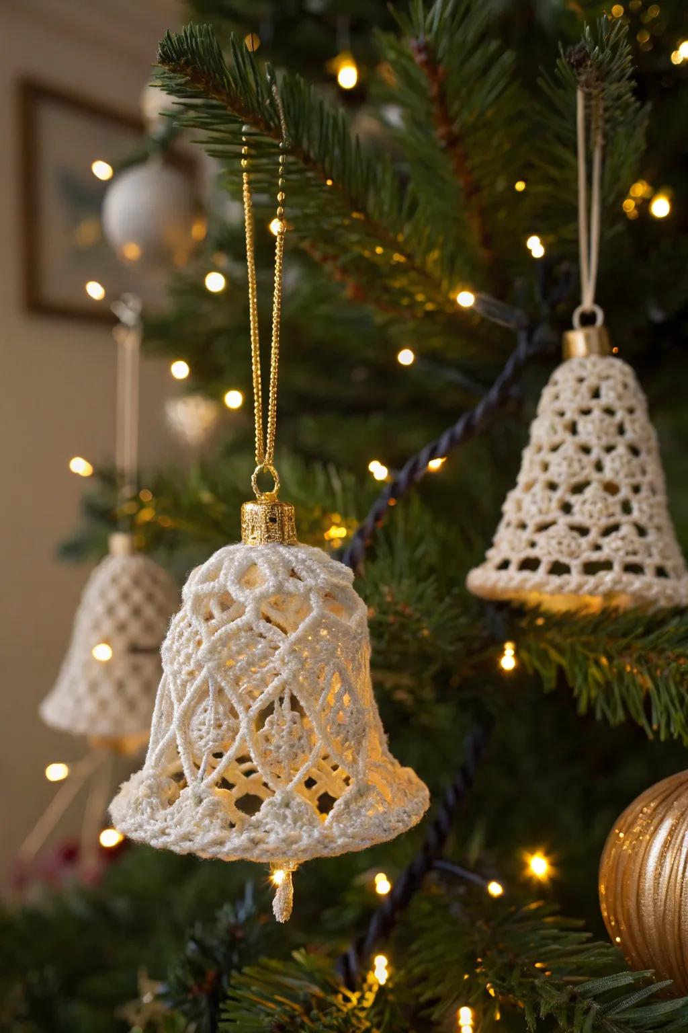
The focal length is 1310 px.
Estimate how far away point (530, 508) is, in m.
0.309
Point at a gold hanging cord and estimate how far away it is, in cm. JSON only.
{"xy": [250, 262], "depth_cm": 27.7}
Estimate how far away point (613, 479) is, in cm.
30.4
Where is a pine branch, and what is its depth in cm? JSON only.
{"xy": [315, 169], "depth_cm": 30.2}
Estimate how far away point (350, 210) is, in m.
0.314
